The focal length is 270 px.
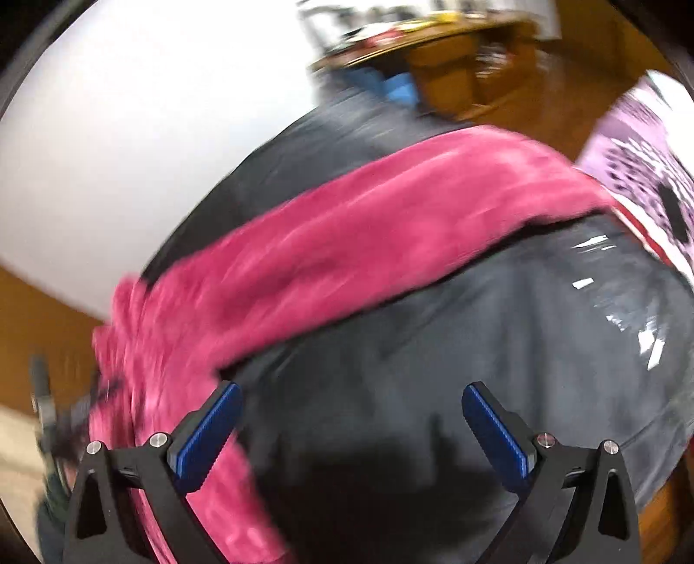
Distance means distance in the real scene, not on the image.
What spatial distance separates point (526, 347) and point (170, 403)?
1.206ft

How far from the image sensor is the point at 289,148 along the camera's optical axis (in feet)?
1.261

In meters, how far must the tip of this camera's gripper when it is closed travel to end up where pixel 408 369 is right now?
0.070

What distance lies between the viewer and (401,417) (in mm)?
174

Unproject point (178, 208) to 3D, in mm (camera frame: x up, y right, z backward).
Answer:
(559, -1026, -1272)

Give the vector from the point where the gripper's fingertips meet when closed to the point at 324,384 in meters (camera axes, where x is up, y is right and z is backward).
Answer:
(-0.029, -0.023, -0.077)

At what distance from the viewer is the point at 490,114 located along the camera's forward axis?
1.190 meters

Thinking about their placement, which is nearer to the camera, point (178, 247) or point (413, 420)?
point (413, 420)

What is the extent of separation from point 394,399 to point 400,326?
0.055m

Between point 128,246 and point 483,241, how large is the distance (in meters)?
1.806

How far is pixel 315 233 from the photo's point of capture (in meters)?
0.222

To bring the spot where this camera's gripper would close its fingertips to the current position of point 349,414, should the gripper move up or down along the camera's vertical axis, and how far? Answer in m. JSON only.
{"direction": "down", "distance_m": 0.048}

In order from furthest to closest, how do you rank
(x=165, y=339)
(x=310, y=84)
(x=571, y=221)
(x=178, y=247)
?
(x=310, y=84) > (x=178, y=247) > (x=165, y=339) > (x=571, y=221)

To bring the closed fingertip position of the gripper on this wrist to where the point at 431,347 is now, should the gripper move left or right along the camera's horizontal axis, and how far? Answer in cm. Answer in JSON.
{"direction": "right", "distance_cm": 5.7}

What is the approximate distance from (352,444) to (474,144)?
287 millimetres

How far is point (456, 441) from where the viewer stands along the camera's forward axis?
152 millimetres

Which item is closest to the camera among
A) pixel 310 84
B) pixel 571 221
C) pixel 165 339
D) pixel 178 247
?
pixel 571 221

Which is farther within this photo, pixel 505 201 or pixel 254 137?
pixel 254 137

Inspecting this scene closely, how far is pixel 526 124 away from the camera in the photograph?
1072mm

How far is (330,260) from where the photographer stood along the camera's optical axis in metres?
0.218

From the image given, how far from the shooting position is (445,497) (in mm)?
138

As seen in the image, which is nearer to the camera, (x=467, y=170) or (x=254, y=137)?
(x=467, y=170)

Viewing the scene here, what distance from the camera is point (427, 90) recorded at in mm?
1024

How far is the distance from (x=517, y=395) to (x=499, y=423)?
95mm

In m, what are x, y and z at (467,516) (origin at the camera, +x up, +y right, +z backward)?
(-0.145, 0.079, -0.126)

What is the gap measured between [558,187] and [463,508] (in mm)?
270

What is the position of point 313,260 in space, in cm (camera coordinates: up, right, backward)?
(3.6, -3.1, -22.2)
